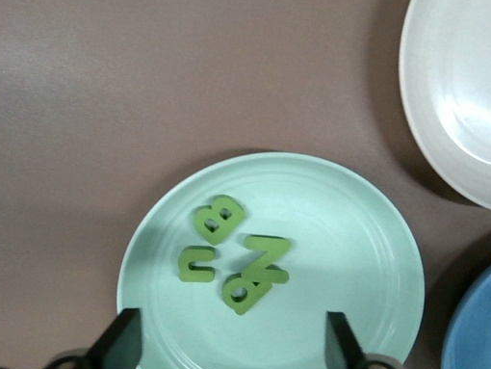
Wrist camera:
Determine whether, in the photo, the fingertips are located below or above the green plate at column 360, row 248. In the photo, the fingertips are below the green plate at column 360, row 248.
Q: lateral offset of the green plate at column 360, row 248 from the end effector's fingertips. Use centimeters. 8.1cm to the right or so.
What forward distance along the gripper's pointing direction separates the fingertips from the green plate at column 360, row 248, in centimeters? The green plate at column 360, row 248 is 9.3cm ahead.
